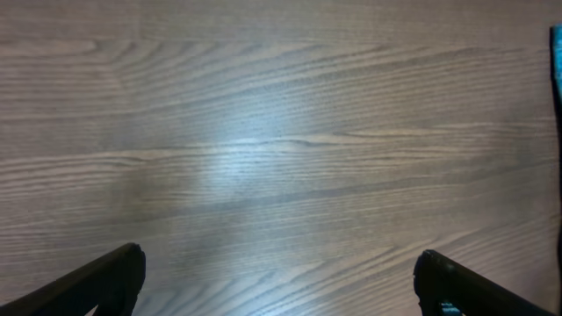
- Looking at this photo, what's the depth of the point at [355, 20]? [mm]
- That's 393 mm.
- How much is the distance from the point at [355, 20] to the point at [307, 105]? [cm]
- They're about 14.2 cm apart.
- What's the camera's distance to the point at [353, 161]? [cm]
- I'd estimate 38.5 cm.
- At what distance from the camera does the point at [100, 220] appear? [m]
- The camera is 0.305 m from the point at [100, 220].
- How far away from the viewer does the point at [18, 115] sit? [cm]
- Looks like 29.0 cm.
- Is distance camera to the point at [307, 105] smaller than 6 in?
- no
